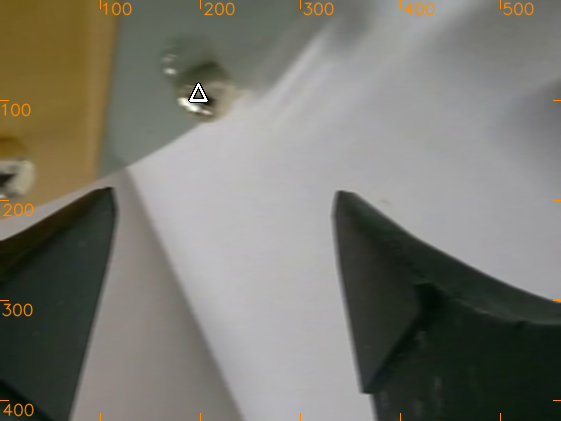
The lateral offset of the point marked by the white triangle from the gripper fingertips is 1.1 cm to the left.
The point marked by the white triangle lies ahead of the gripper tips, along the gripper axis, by 5.4 cm.
